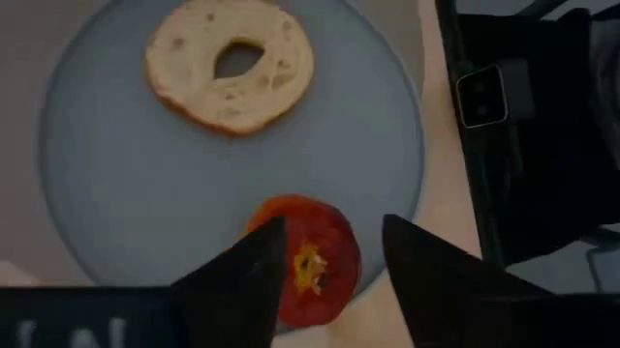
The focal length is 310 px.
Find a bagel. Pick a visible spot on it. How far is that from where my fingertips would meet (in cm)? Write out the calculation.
Where the fingertips would meet: pixel (341, 231), depth ≈ 11.0 cm
Bagel: pixel (237, 102), depth ≈ 20.7 cm
Ahead = object depth - fingertip depth = 20.7 - 11.0 = 9.7 cm
Right of the fingertips ≈ -5.9 cm
Down from the fingertips ≈ -6.8 cm
Total distance = √(ahead² + right² + down²) = √(9.7² + (-5.9)² + (-6.8)²) = 13.2 cm
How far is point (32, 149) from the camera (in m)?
0.202
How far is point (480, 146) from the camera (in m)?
0.265
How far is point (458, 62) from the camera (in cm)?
26.5
